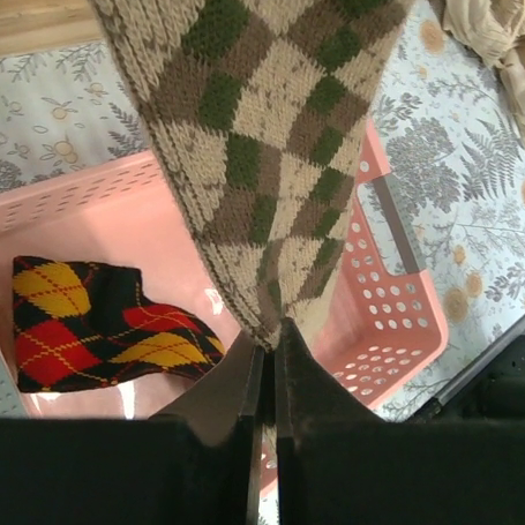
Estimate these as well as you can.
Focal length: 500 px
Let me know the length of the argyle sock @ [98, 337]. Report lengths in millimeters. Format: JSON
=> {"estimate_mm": 121}
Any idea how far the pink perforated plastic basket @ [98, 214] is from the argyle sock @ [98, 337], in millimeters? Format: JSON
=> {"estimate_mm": 89}
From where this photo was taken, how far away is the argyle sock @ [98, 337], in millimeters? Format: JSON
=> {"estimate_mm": 293}
